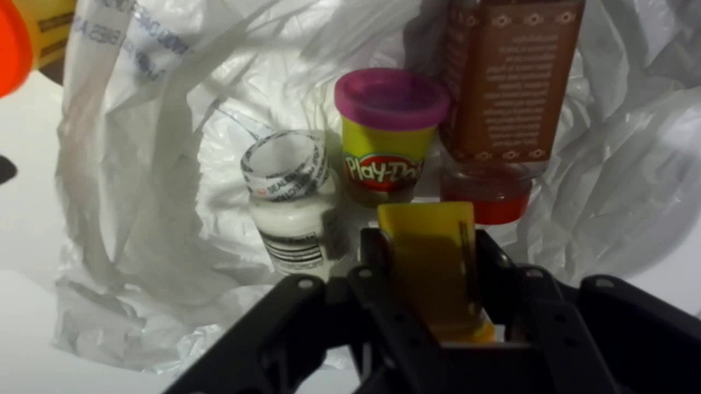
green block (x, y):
No green block in view
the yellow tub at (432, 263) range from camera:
14.8 cm
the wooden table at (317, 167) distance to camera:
Not found
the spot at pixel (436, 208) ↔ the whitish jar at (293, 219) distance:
6.2 cm
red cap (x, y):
(498, 210)
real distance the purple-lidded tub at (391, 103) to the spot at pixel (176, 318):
13.8 cm
